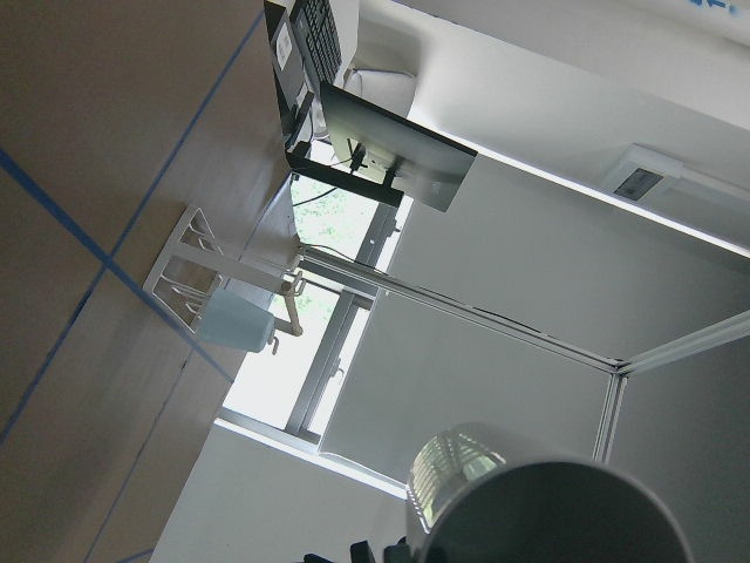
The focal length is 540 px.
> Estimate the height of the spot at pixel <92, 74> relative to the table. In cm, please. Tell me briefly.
It's 0cm up.
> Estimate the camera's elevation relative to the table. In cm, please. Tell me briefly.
It's 32cm up.
